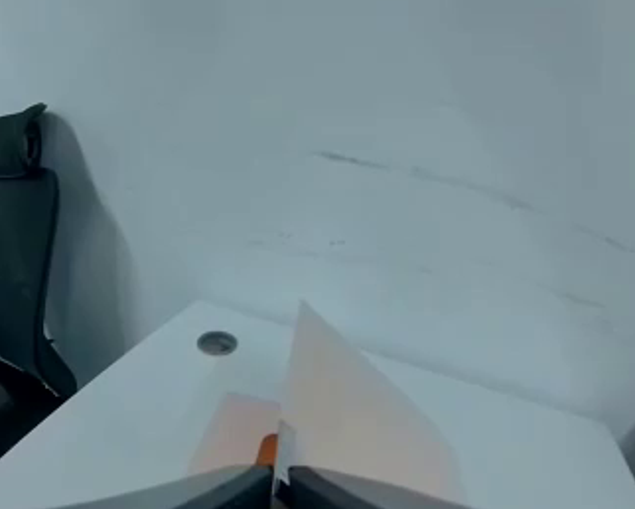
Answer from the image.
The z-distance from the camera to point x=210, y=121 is 0.492 m.
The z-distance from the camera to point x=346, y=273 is 0.517 m.
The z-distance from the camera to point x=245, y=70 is 0.457 m.
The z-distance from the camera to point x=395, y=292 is 0.506 m.
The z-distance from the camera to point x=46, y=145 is 0.580 m.
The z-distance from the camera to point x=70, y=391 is 0.553 m.
